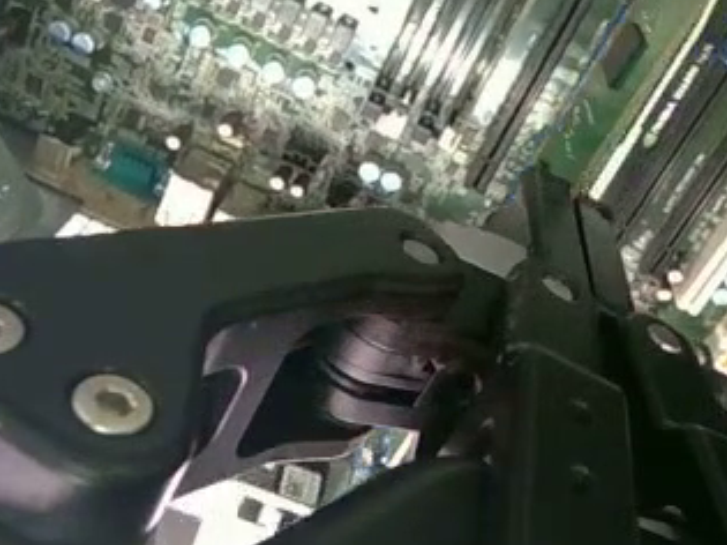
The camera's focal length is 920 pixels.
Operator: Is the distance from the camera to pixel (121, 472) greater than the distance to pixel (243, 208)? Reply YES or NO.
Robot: NO
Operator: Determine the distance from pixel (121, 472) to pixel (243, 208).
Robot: roughly 295 mm
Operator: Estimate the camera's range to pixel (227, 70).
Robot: roughly 356 mm
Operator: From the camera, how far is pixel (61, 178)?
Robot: roughly 362 mm
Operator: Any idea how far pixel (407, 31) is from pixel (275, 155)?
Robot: roughly 74 mm
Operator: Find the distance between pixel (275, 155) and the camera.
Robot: roughly 372 mm
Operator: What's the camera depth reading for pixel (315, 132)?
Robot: roughly 365 mm
